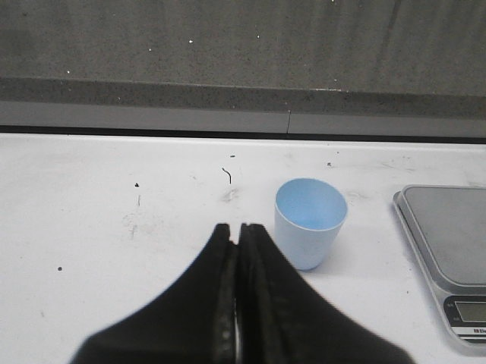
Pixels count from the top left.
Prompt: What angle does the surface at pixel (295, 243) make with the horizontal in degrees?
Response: 83

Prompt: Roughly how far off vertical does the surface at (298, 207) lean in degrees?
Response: 8

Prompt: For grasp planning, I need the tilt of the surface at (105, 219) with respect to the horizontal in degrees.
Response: 0

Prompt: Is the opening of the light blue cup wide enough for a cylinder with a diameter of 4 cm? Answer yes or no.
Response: yes

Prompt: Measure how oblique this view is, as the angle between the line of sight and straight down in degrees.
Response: 47

